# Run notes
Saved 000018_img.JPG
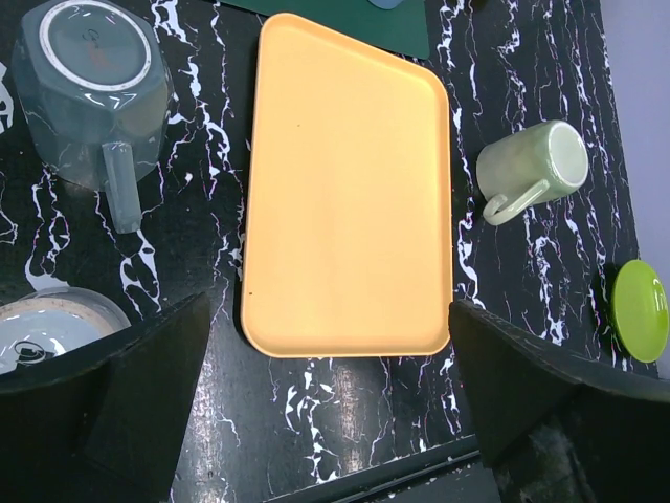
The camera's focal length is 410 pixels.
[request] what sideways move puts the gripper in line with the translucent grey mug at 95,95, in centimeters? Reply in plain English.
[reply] Laterally, the translucent grey mug at 95,95 lies away from the gripper tips by 11.5 cm left.
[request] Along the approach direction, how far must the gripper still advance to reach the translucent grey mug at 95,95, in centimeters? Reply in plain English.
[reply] The remaining forward travel before the fingers are even with the translucent grey mug at 95,95 is 10.1 cm.
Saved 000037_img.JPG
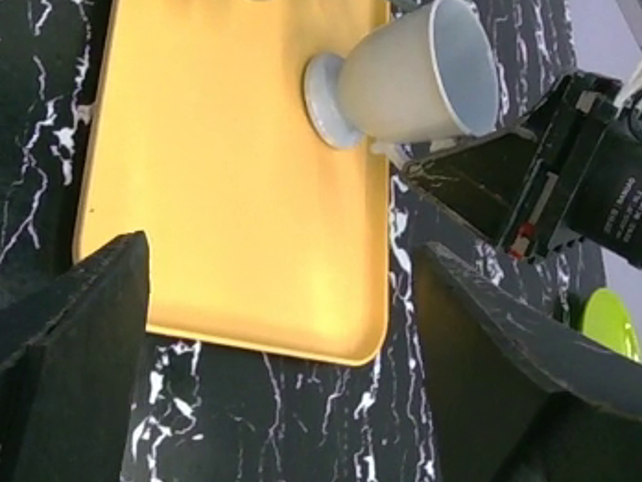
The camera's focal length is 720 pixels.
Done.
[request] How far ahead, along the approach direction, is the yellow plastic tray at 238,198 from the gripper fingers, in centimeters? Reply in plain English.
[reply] To be level with the yellow plastic tray at 238,198, the gripper must still advance 16.0 cm.
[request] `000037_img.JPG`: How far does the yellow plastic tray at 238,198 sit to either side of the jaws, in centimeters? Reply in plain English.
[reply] Measured left/right from the fingertips, the yellow plastic tray at 238,198 sits 2.9 cm left.
